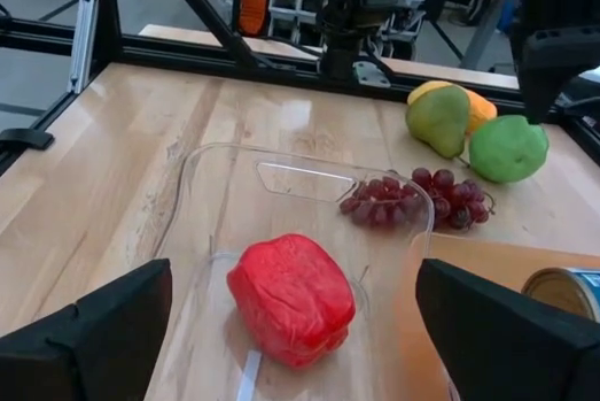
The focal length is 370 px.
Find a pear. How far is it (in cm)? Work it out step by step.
Location: (436, 115)
Edges: (435, 151), (439, 88)
Apparent size = sqrt((439 - 435)^2 + (151 - 88)^2) = 63 px
Physical size ≈ 7.8 cm
Distance = focal length * physical size / apparent size = 370 * 7.8 / 63 = 45.8 cm
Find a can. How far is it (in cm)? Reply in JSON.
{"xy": [577, 288], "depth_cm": 24.2}
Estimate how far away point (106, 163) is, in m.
0.396
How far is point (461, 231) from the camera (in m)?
0.377
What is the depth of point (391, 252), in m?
0.347
